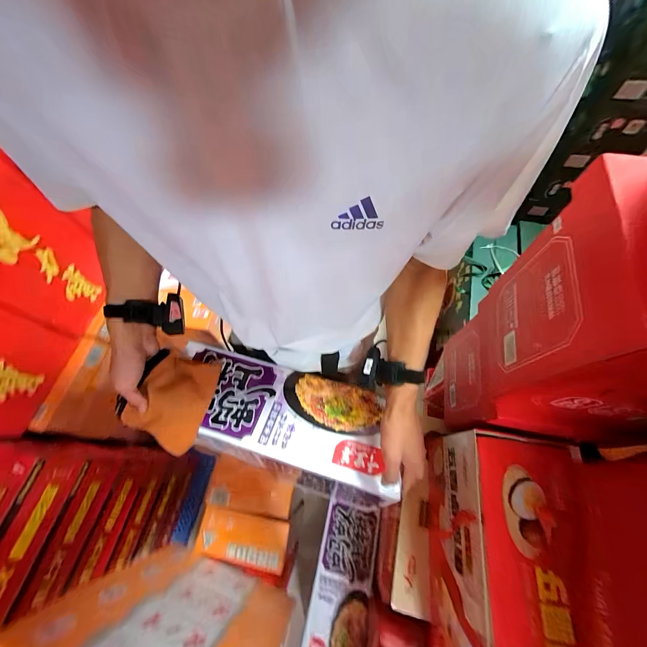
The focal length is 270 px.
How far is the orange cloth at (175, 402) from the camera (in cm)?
52.3
